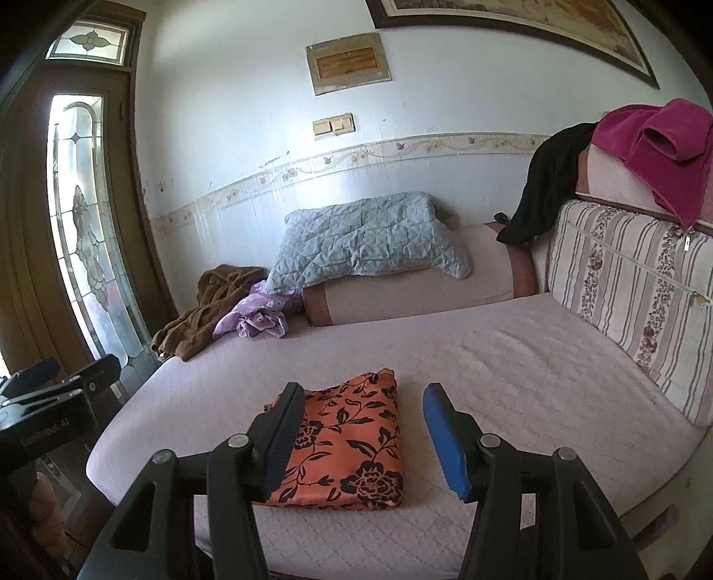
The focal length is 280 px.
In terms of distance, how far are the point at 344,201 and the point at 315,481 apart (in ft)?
3.192

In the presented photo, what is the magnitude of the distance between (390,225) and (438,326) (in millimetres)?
333

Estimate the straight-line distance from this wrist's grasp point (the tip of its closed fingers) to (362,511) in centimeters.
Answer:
28.8

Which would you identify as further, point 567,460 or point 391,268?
point 391,268

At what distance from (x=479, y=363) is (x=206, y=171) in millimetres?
1329

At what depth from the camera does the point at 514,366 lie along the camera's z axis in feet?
1.694

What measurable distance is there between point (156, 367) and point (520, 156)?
1888mm

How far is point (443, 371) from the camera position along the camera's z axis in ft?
1.858

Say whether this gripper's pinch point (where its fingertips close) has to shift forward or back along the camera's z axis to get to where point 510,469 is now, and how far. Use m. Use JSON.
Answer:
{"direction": "back", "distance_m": 0.064}

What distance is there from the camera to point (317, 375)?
63.8 centimetres

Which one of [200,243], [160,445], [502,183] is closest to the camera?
[160,445]

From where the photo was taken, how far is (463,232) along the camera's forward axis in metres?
0.865

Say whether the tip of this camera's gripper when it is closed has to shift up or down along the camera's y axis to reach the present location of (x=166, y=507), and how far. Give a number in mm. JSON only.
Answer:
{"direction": "down", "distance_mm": 18}

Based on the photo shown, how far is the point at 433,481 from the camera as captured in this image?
32.5 centimetres

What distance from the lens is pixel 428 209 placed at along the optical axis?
2.639 feet

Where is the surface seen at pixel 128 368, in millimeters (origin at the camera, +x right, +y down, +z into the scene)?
(-1031, 261, 883)

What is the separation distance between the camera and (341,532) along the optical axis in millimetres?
273

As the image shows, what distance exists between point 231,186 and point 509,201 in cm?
119.3

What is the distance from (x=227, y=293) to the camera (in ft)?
3.380

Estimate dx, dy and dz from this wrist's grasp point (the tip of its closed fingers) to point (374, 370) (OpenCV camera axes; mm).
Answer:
(32, 101, 489)

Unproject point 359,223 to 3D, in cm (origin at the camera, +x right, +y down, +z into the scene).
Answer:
(0.1, -28.0, 86.0)

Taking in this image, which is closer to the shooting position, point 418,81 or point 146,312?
point 418,81

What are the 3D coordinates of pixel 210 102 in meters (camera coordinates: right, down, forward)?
(-0.710, -0.987, 0.885)

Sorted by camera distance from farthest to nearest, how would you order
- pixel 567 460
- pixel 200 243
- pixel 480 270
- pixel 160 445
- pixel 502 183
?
pixel 200 243
pixel 502 183
pixel 480 270
pixel 160 445
pixel 567 460

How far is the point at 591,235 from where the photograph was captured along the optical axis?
50.6cm

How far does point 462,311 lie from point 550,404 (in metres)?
0.435

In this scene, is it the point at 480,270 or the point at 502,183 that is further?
the point at 502,183
